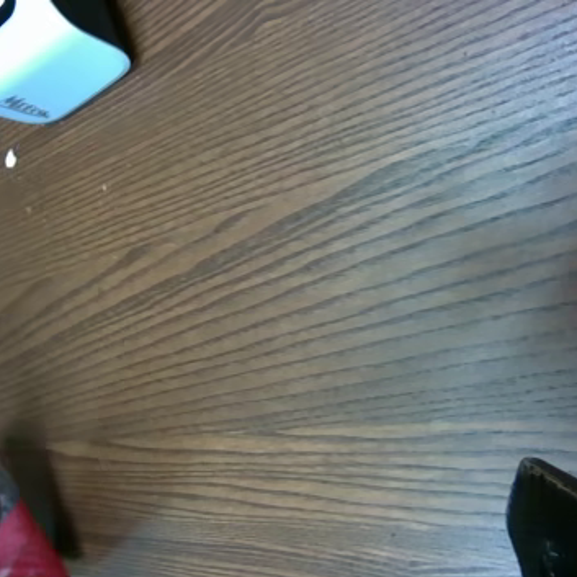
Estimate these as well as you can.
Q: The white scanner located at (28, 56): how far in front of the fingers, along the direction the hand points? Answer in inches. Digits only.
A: 8.4
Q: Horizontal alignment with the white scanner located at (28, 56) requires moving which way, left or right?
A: left
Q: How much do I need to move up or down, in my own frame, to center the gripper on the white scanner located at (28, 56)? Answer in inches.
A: 2.7 up
